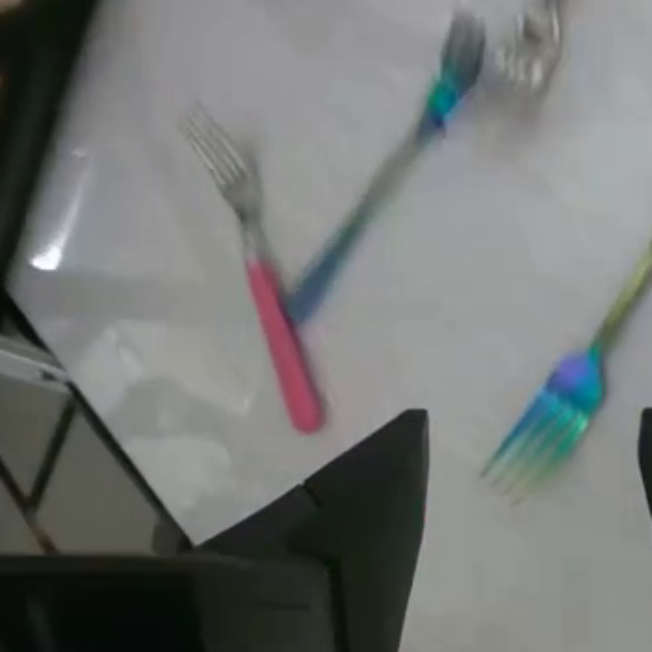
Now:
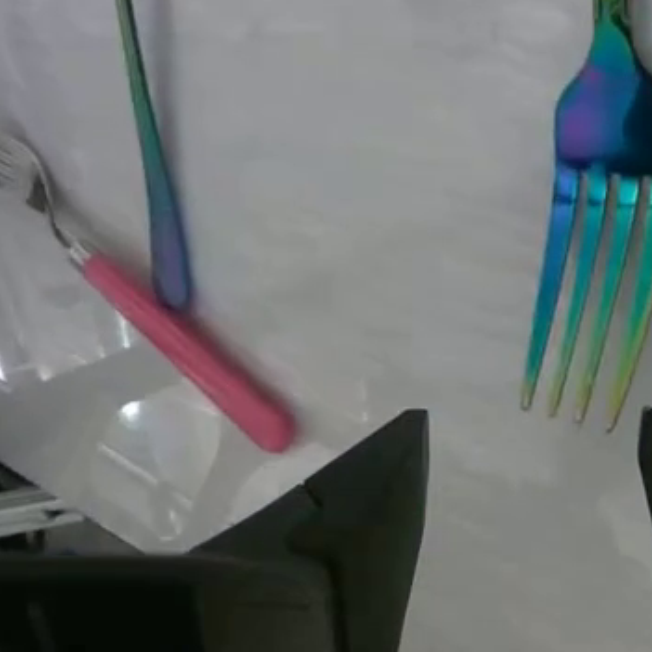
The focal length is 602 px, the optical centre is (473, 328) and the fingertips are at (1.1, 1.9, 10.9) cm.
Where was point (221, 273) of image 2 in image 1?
[335, 318]
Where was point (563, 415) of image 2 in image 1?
[500, 491]
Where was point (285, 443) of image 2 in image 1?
[313, 427]
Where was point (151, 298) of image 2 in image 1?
[278, 303]
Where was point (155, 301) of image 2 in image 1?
[279, 307]
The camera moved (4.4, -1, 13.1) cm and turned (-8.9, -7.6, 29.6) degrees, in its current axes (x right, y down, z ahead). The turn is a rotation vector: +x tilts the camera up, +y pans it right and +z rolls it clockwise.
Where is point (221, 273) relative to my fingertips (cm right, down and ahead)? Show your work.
Match in image 1: (335, 318)
Lens distortion: small
Without the rotation = (335, 318) rotated by (8.9, 7.6, -29.6) degrees = (402, 278)
Shift in x = 402 - 221 = 181 px
Pixels from centre = 402 - 473 = -71 px
Depth = (focal length × move right - pixels from centre × move ahead) / shift = (602 × 4.4 - (-71) × 13.1) / 181 = (2648.8 - (-930.1)) / 181 = 3578.9 / 181 = 19.8 cm
Right of the camera = (x - centre x) × depth / focal length = (221 - 473) × 19.8 / 602 = -8.3 cm
Down from the camera = (y - centre y) × depth / focal length = (273 - 328) × 19.8 / 602 = -1.8 cm
From the fingertips = (right, down, depth) - fingertips = (-8.3, -1.8, 19.8) - (1.1, 1.9, 10.9) = (-9.4, -3.7, 8.9) cm
Would closing now pinch that exact spot? no
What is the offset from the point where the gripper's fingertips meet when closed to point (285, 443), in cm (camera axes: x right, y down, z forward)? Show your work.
Match in image 1: (313, 427)
Lens distortion: small
Without the rotation = (313, 427) rotated by (8.9, 7.6, -29.6) degrees = (438, 379)
Shift in x = 438 - 285 = 153 px
Pixels from centre = 438 - 473 = -35 px
Depth = (focal length × move right - pixels from centre × move ahead) / shift = (602 × 4.4 - (-35) × 13.1) / 153 = (2648.8 - (-458.5)) / 153 = 3107.3 / 153 = 20.3 cm
Right of the camera = (x - centre x) × depth / focal length = (285 - 473) × 20.3 / 602 = -6.3 cm
Down from the camera = (y - centre y) × depth / focal length = (443 - 328) × 20.3 / 602 = 3.9 cm
From the fingertips = (right, down, depth) - fingertips = (-6.3, 3.9, 20.3) - (1.1, 1.9, 10.9) = (-7.4, 2.0, 9.4) cm
Would closing now pinch that exact spot? no
